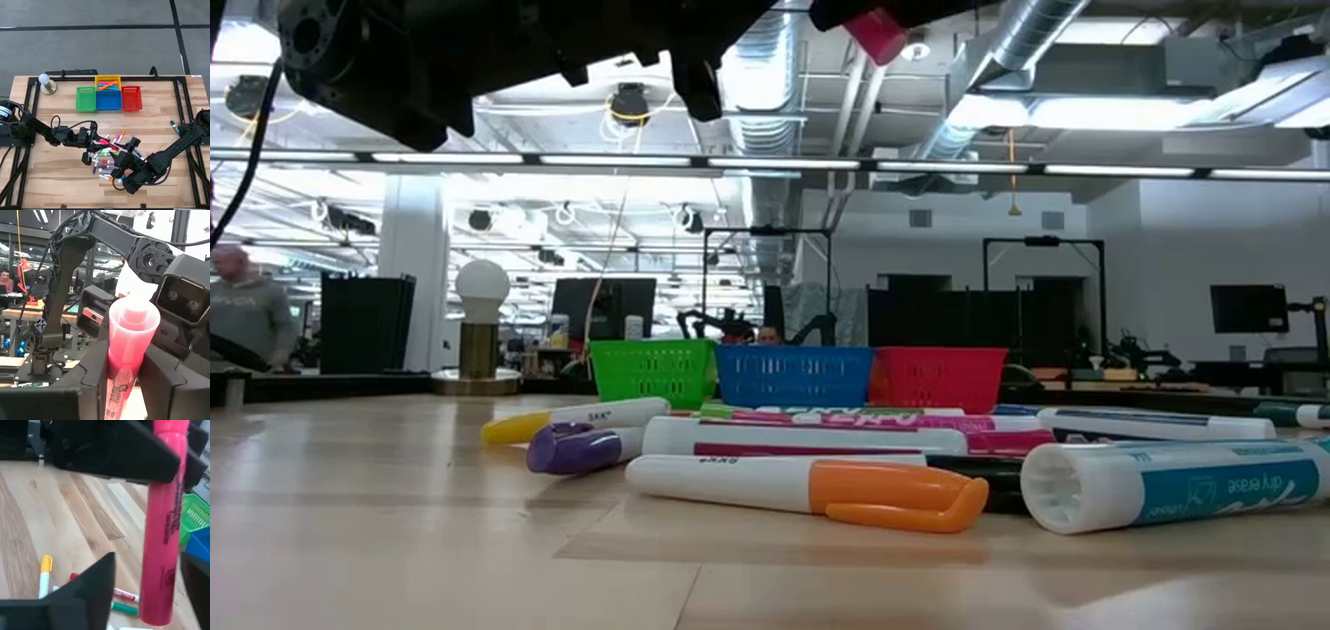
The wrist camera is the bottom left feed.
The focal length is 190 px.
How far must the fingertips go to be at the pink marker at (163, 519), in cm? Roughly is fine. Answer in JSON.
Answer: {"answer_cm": 3}
